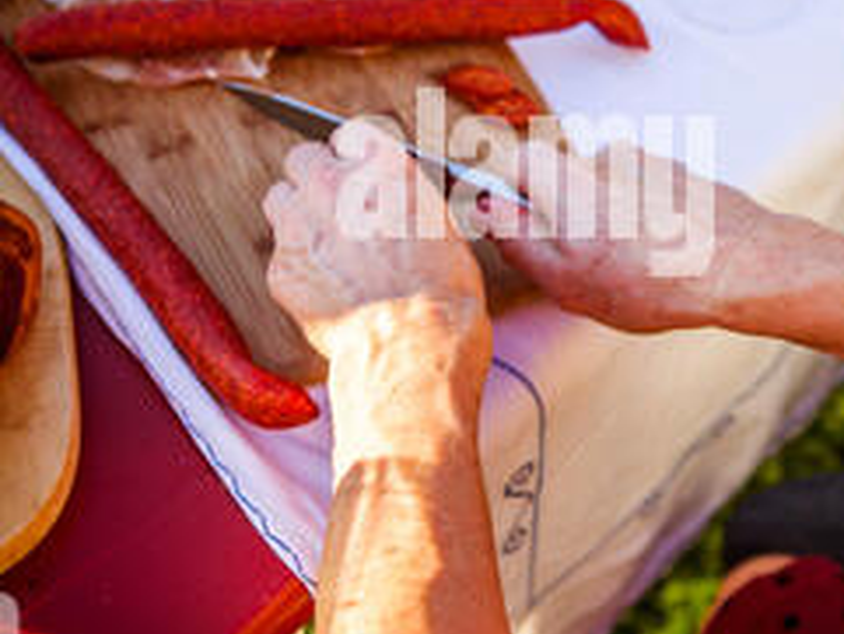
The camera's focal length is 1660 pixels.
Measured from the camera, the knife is 0.68 m away.
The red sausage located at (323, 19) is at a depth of 0.70 m.
